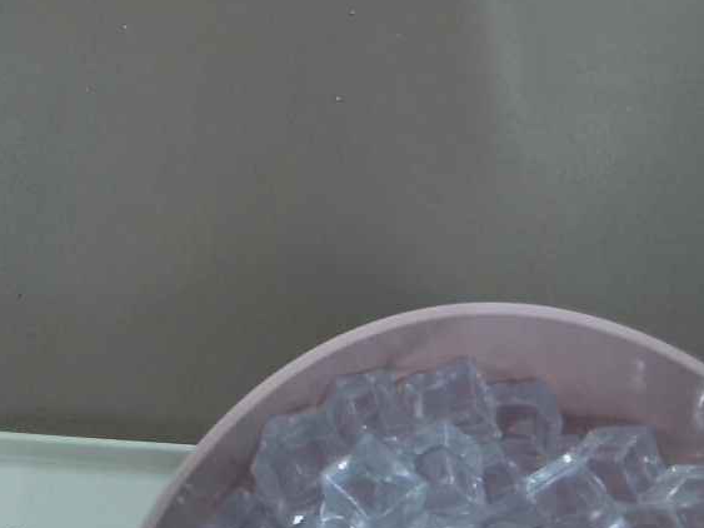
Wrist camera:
If you measured from the camera, would pixel (319, 292) or pixel (639, 91) be closer? -> pixel (319, 292)
If you measured from the camera, would pixel (697, 399) or pixel (345, 287) be closer? -> pixel (697, 399)
If you measured from the camera, would pixel (216, 491) or pixel (149, 179) be closer? -> pixel (216, 491)
How far off is pixel (344, 250) from whoever took this picture (centimeters)? A rough figure will do. -> 27 centimetres
